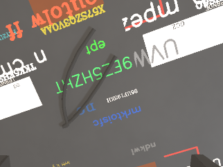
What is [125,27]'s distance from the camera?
0.847 feet

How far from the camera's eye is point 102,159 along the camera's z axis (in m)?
0.300

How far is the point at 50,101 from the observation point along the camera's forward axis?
274 mm

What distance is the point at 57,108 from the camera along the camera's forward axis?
0.277 m

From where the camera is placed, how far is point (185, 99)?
0.286 meters

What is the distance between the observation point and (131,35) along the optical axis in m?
0.261

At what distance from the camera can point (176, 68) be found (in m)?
0.275

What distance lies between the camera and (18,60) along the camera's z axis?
258mm
